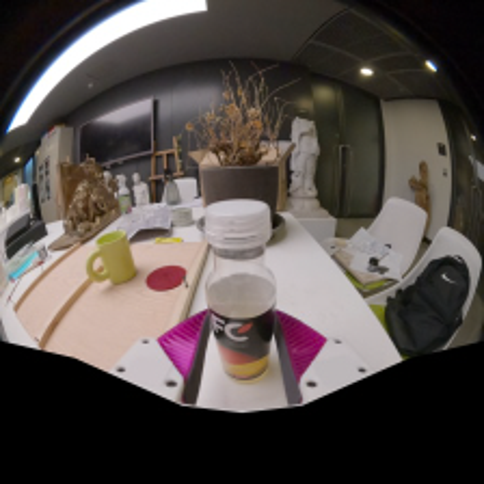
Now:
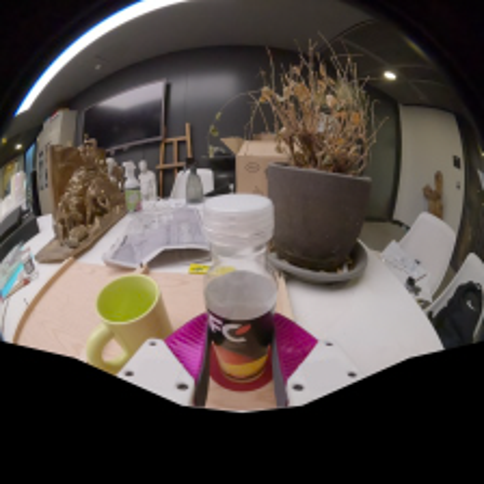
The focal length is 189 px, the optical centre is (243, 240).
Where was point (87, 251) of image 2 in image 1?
[90, 239]
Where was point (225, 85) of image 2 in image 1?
[208, 98]
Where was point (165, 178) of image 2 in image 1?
[157, 188]
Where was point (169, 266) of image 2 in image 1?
[143, 241]
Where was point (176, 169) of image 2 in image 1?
[166, 179]
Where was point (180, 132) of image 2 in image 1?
[168, 146]
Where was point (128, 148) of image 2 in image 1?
[123, 161]
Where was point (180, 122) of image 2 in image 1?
[168, 136]
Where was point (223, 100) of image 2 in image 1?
[206, 113]
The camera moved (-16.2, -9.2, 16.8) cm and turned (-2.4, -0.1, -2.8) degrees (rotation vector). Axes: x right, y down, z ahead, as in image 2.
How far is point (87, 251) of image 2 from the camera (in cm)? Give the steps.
Same point in image 1: (90, 239)
Lens distortion: too large to triangulate
Depth ~ 42.0 cm
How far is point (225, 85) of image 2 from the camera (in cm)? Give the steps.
Same point in image 1: (208, 98)
Lens distortion: too large to triangulate
Depth ~ 171.8 cm
